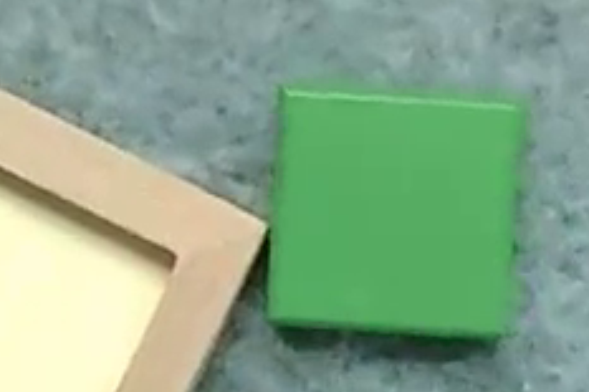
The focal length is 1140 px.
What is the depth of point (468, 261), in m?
0.162
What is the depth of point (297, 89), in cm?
16.1
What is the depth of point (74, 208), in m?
0.171
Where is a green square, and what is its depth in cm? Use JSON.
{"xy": [398, 211], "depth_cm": 16.1}
